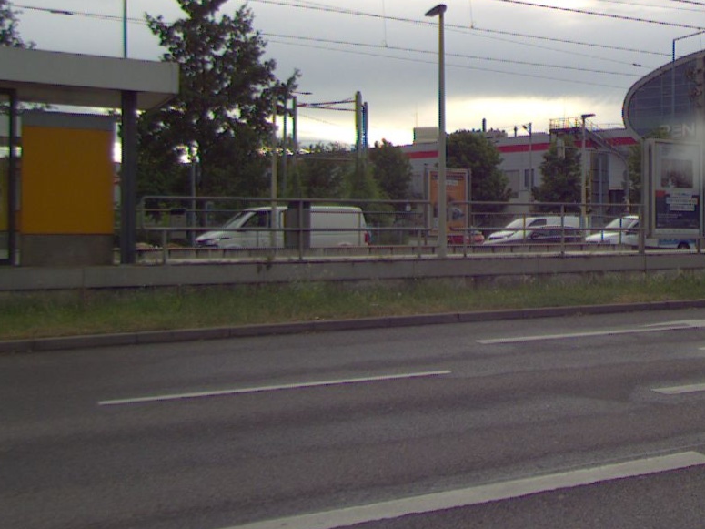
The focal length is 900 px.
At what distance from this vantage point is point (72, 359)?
9.08m

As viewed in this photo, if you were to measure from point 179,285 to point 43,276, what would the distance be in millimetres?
1655

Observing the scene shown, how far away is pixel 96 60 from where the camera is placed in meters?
12.7

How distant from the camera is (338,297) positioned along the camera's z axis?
1220cm

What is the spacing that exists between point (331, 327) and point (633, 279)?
246 inches

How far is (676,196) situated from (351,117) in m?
33.5

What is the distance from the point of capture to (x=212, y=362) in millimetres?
8784

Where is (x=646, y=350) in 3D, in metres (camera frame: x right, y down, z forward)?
(3.00, 0.86, 8.88)

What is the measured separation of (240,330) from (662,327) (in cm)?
496

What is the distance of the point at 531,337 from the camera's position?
9.94 meters

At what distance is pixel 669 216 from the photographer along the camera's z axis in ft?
54.4

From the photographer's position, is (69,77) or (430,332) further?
(69,77)

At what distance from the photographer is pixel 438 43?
14.7 metres

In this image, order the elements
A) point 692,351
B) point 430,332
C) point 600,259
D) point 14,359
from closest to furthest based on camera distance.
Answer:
1. point 692,351
2. point 14,359
3. point 430,332
4. point 600,259

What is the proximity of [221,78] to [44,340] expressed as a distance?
30191 mm

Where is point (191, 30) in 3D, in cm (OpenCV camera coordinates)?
(-607, -875, 3628)

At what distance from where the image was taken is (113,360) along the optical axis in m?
9.01

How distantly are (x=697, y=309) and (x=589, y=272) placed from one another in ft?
12.0

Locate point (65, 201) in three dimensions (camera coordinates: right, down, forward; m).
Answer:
(-3.71, -0.83, 12.89)

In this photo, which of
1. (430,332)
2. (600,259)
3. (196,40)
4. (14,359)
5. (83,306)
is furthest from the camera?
(196,40)

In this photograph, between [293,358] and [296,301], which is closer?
[293,358]

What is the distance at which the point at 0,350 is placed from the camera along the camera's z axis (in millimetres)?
9748

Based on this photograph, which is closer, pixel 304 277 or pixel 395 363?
pixel 395 363
